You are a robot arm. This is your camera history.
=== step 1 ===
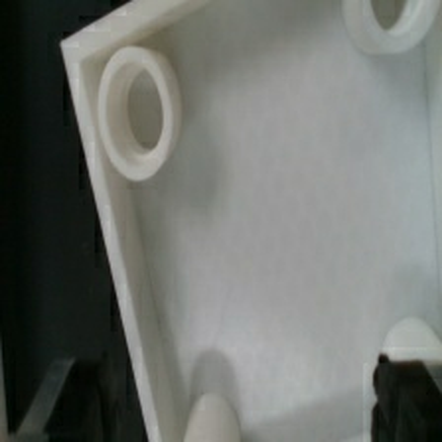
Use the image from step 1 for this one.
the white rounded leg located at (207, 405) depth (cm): 17.9
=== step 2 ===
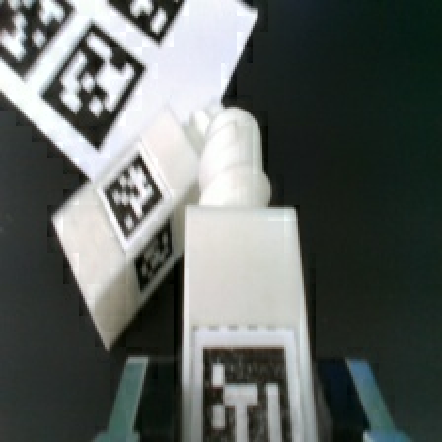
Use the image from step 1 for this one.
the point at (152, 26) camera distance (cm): 14.5
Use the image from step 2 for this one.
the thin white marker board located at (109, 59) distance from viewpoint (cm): 20.7
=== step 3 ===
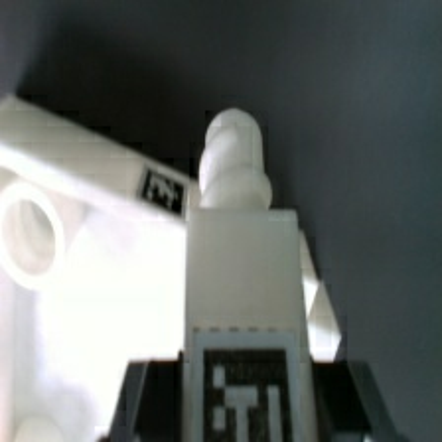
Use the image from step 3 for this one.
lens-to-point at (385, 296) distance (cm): 19.8
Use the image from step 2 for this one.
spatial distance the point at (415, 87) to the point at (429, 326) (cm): 10.6
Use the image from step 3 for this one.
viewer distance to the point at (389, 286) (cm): 19.6
